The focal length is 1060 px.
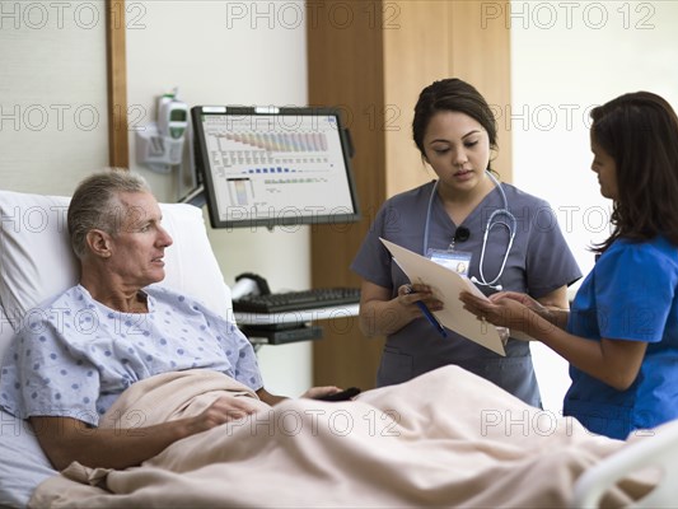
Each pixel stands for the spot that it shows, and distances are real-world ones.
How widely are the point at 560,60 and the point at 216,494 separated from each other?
3.88 m

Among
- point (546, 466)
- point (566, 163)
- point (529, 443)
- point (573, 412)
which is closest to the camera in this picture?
point (546, 466)

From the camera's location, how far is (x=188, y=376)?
2.25m

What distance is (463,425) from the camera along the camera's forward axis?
72.6 inches

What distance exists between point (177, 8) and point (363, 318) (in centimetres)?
166

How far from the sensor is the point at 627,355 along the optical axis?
195 centimetres

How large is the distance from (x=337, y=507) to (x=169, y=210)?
4.36 feet

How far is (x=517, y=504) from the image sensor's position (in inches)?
56.5

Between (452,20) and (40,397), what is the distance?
242 centimetres

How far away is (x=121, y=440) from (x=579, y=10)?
150 inches

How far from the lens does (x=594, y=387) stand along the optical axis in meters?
2.07

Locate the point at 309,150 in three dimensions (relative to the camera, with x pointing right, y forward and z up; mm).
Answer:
(-100, 3630, 353)

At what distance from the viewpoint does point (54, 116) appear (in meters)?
3.44

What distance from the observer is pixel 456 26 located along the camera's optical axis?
4.00 m

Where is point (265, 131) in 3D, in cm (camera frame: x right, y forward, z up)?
(-25, 356, 41)

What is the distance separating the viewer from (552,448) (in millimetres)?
1681

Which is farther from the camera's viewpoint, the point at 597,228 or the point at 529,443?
the point at 597,228

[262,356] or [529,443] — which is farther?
[262,356]

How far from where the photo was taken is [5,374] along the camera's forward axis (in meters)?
2.25

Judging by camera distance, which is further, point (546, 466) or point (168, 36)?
point (168, 36)

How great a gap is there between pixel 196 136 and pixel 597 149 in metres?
1.69

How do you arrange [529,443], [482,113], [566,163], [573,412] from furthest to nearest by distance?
[566,163], [482,113], [573,412], [529,443]

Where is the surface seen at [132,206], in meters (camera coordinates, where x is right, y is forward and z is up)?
(-0.47, 2.42, 0.11)
